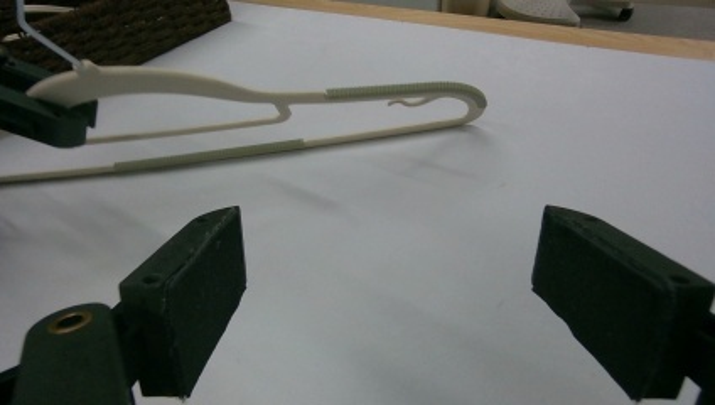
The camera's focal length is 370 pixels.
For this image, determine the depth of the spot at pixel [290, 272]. 20.3 cm
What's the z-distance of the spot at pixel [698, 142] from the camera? 23.9 cm
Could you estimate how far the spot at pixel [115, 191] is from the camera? 26.9 cm
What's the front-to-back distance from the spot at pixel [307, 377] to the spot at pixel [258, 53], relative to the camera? 25.4 cm
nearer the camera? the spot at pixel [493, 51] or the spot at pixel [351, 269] The spot at pixel [351, 269]
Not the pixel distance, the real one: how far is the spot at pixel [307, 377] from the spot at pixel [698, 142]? 28.3 cm
